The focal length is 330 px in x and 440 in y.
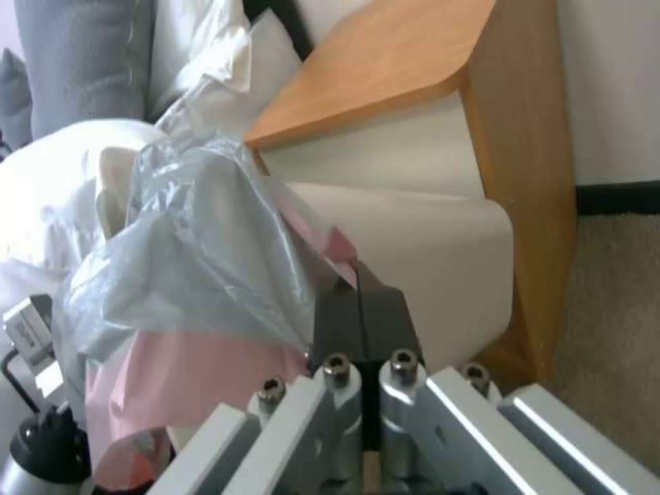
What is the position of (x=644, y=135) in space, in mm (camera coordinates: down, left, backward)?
(-140, -515, -548)

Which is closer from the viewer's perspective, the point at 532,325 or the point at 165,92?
the point at 532,325

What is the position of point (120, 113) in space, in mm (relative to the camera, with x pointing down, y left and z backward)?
(-181, 375, -591)

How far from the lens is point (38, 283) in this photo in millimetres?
425

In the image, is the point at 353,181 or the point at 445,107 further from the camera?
the point at 353,181

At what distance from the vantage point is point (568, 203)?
613 millimetres

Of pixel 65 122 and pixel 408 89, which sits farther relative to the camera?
pixel 65 122

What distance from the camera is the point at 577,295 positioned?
597 millimetres

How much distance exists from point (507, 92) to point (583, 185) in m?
0.400

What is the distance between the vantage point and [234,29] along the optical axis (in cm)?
65.9

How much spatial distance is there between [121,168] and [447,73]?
1.152ft

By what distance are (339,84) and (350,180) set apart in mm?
99

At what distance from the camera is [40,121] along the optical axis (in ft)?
1.987

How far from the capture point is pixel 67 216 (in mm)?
379

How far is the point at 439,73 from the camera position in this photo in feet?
1.021

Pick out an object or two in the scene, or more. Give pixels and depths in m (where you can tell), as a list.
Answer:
- bench (385,62): 0.408 m
- bag (206,254)

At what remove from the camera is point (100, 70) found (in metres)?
0.574

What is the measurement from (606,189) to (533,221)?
29.2 cm
